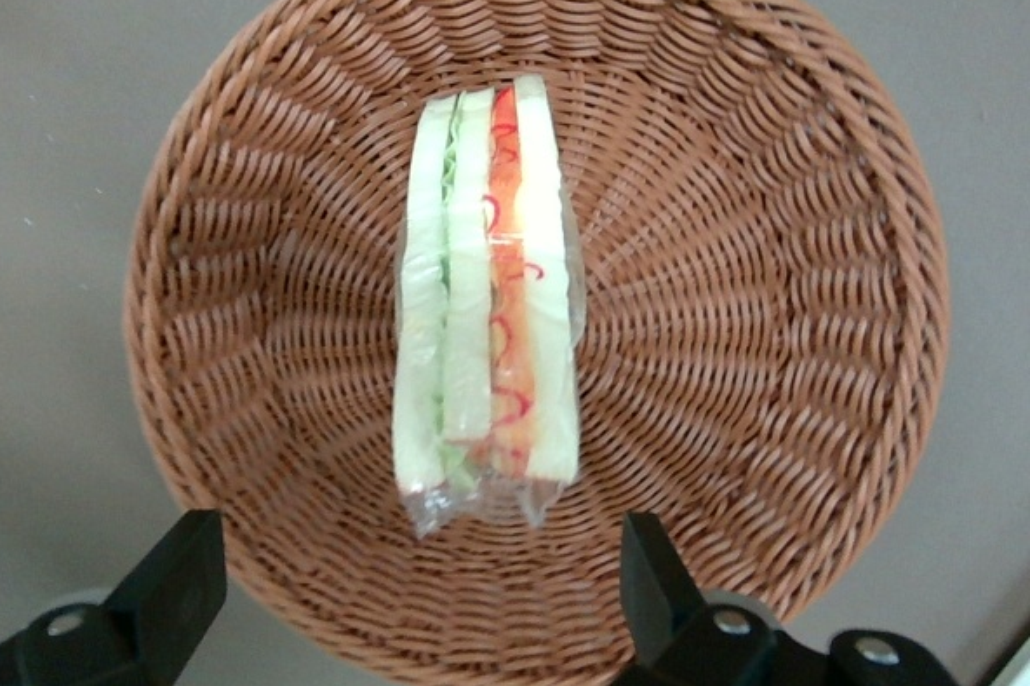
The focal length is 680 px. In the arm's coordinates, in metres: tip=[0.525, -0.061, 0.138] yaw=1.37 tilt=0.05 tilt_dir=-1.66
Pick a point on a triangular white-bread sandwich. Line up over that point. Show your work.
Triangular white-bread sandwich: at (488, 298)
Going straight down, the gripper lands at: (430, 514)
Gap right in the image ~ 0.014 m
Gap up in the image ~ 0.049 m
Image right, in the arm's axes = (cos(yaw), sin(yaw)) = (cos(1.37), sin(1.37)) = (0.199, 0.980)
Image up, in the arm's axes = (-sin(yaw), cos(yaw)) = (-0.980, 0.199)
Move = gap right * image right + gap up * image up = 0.014 * (0.199, 0.980) + 0.049 * (-0.980, 0.199) = (-0.045, 0.023) m
Target = tip + move = (0.525, -0.061) + (-0.045, 0.023) = (0.480, -0.038) m
Distance to move = sqrt((-0.045)**2 + 0.023**2) = 0.051 m
Lined up to begin with (within 0.02 m)? 0.051 >= 0.02, so no
